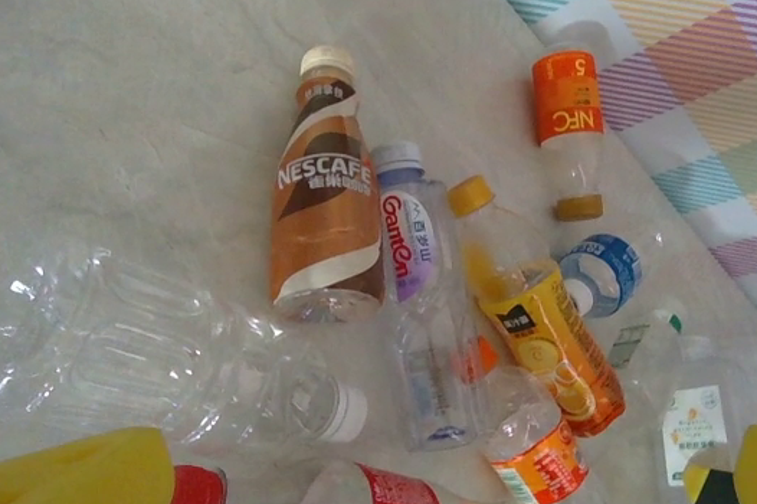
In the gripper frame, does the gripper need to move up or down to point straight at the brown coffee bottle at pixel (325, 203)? down
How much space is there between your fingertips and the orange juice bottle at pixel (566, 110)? 44.7 centimetres
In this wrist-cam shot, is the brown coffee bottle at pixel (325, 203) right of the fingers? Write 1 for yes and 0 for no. 0
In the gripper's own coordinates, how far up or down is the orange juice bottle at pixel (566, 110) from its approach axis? down: 4.2 centimetres
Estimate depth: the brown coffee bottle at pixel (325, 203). 27.6 centimetres
